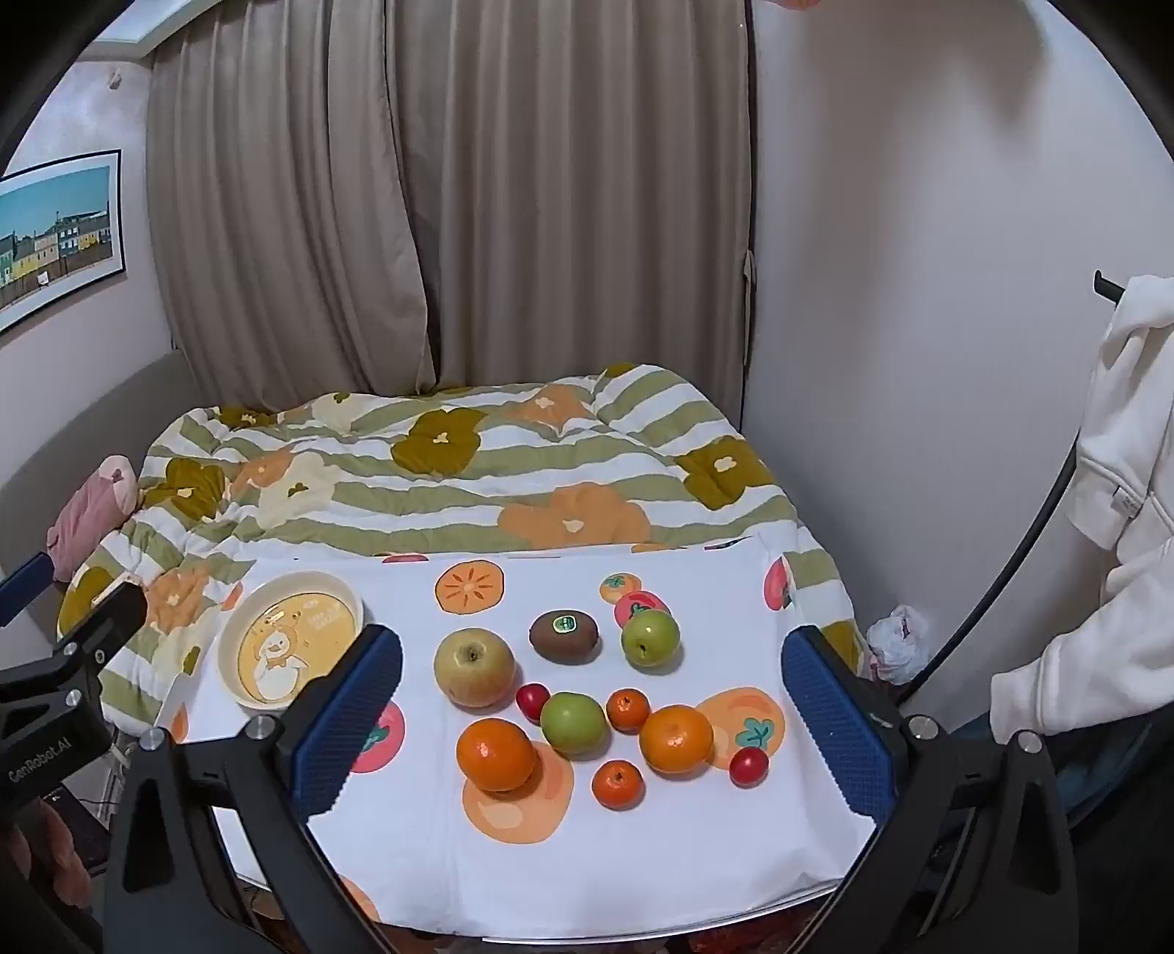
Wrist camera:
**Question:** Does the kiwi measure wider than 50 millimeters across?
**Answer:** yes

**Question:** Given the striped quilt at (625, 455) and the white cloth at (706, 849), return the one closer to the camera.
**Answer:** the white cloth

